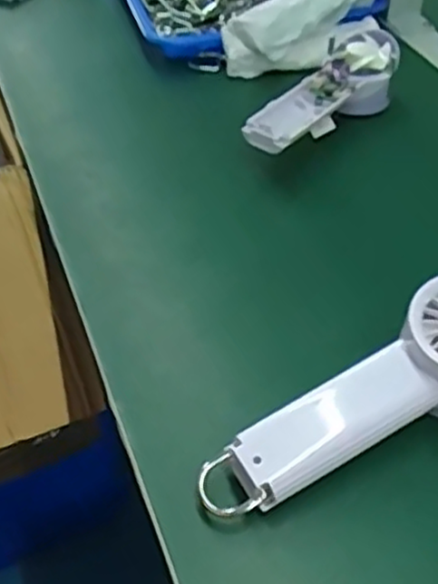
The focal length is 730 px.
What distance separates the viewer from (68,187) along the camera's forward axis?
0.595 m

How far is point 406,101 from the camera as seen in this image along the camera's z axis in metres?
0.637

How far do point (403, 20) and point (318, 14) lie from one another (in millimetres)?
111

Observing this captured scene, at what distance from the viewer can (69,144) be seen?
64.7 cm

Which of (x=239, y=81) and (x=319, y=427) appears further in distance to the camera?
(x=239, y=81)

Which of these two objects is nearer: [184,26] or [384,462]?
[384,462]

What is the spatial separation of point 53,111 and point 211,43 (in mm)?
173

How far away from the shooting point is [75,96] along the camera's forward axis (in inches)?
27.54

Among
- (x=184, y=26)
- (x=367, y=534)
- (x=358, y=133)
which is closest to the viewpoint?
(x=367, y=534)

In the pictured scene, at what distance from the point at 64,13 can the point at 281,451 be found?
0.652 m

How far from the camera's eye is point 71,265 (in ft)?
1.788

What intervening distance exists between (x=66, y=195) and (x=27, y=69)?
22.4cm

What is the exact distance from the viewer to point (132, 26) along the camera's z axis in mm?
777

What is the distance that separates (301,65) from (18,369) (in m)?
0.402

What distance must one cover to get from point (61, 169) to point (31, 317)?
0.155 meters

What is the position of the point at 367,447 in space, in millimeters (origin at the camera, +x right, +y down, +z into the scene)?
(80, 84, 387)

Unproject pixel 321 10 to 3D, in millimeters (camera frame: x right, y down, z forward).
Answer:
(97, -267, 704)

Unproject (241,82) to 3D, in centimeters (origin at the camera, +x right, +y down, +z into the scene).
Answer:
(2.1, -19.8, 70.0)

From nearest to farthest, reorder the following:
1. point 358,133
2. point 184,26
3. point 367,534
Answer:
point 367,534 < point 358,133 < point 184,26

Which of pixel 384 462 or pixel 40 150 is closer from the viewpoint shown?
pixel 384 462

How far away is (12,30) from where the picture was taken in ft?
2.634

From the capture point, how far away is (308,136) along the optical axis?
62.3 centimetres

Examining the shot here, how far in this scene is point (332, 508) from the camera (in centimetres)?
37.8
